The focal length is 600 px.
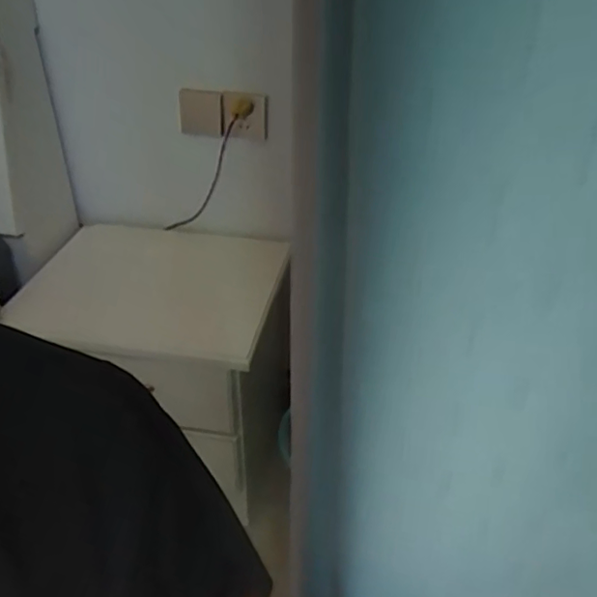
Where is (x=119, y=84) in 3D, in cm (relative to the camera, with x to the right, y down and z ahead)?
(-33.0, -39.4, 110.7)

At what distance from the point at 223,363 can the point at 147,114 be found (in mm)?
498

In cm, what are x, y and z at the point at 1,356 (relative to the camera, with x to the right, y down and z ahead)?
(-12.8, 2.5, 26.0)

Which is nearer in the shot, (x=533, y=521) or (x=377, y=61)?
(x=377, y=61)

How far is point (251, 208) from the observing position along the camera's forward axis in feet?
3.924

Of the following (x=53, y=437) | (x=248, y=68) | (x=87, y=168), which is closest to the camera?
(x=53, y=437)

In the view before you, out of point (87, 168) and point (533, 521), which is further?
point (87, 168)

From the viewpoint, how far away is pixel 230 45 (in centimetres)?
99.1

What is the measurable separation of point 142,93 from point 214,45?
0.182 metres

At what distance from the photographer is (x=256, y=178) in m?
1.156

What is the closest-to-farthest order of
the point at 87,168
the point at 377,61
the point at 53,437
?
the point at 377,61 < the point at 53,437 < the point at 87,168

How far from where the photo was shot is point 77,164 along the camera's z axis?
1.228 meters

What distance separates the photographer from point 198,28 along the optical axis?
99.4cm

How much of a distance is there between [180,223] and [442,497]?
1132 mm

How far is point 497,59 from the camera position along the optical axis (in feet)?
0.247

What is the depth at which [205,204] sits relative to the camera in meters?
1.224

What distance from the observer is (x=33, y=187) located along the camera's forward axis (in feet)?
3.619

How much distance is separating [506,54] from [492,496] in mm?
130

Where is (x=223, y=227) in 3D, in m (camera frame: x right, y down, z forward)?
(-0.153, -0.145, 1.231)

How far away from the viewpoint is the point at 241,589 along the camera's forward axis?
0.370m

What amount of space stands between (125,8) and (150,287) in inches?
21.34

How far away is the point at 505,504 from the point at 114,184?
1193mm

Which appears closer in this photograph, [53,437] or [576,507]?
[576,507]
